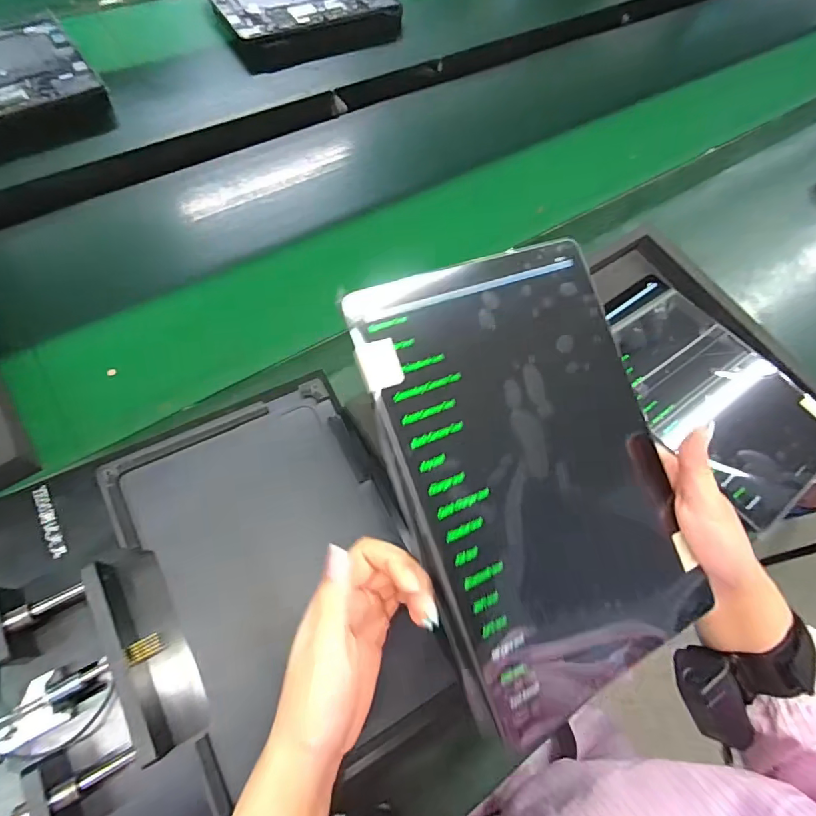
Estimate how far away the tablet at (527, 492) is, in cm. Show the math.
Opposite edges: (442, 268), (592, 698)
Actual size ~ 26.6 cm
Size in pixels = sqrt((592 - 442)**2 + (698 - 268)**2) = 455 px
Focal length ~ 480 px
Distance from the camera = focal length * actual size / size in pixels = 480 * 26.6 / 455 = 28.1 cm
